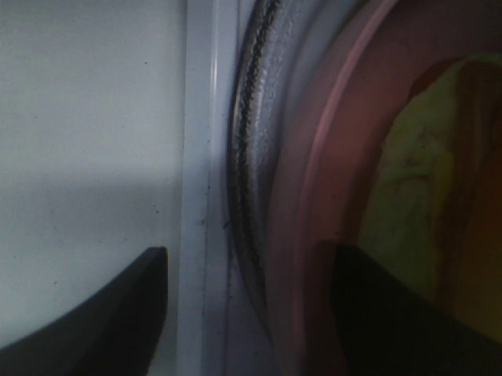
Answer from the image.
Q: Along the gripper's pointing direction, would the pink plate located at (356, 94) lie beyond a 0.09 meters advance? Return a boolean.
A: false
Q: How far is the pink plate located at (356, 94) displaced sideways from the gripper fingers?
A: right 3.9 centimeters
